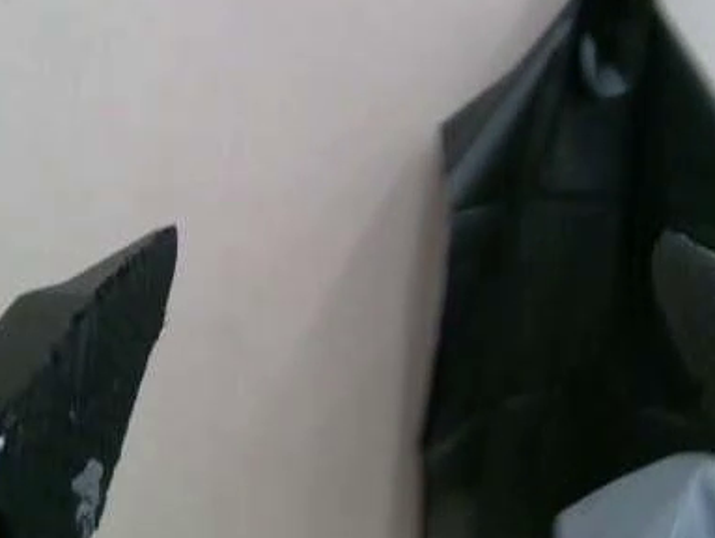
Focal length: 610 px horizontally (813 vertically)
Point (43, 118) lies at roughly 39cm from the camera.
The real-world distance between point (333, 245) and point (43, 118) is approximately 20cm.
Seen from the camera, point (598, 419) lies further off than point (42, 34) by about 9cm.
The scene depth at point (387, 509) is 48cm.
